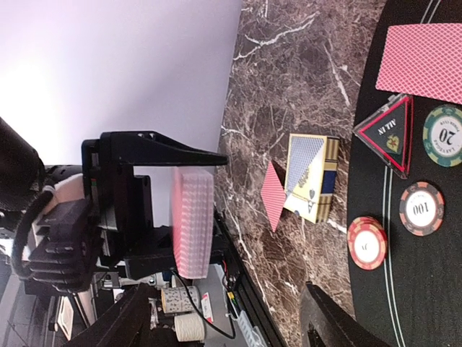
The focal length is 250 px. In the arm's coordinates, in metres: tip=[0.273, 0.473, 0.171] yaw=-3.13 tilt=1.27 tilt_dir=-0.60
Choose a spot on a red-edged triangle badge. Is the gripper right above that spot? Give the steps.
Red-edged triangle badge: pixel (385, 130)
Where the gripper would land: (413, 249)
Offset right in the picture: about -0.016 m
Offset up in the picture: about 0.096 m
Picture right, in the arm's axes = (cos(yaw), sin(yaw)) = (cos(-3.13), sin(-3.13)) = (-1.000, -0.012)
Picture up, in the arm's axes = (-sin(yaw), cos(yaw)) = (0.012, -1.000)
Move = offset right * picture right + offset up * picture up = -0.016 * (-1.000, -0.012) + 0.096 * (0.012, -1.000) = (0.017, -0.096) m
New position = tip + move = (0.273, 0.473) + (0.017, -0.096) = (0.290, 0.377) m
Distance to move = sqrt(0.017^2 + (-0.096)^2) = 0.097 m
Lined up (within 0.02 m)? 0.097 >= 0.02, so no
